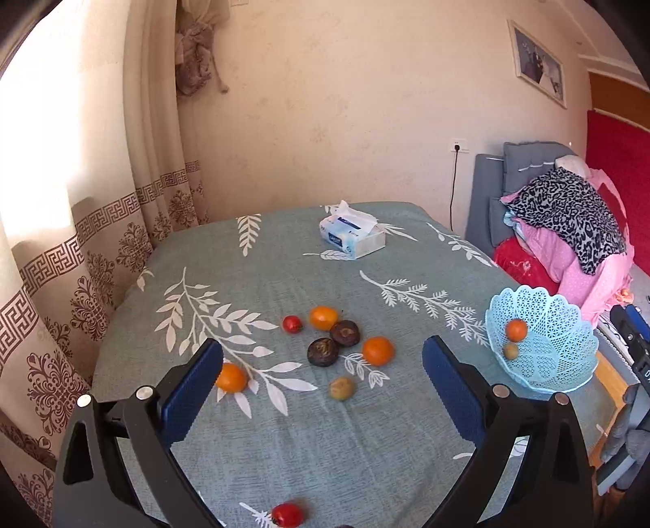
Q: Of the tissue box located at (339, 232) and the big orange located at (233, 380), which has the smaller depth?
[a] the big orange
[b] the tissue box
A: [a]
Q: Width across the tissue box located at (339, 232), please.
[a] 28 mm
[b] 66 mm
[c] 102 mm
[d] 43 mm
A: [b]
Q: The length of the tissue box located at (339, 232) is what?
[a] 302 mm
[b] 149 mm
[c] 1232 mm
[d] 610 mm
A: [b]
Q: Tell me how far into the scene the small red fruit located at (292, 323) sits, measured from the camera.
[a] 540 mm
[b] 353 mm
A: [b]
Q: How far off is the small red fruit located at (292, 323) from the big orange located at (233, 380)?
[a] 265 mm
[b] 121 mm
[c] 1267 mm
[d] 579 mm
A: [b]
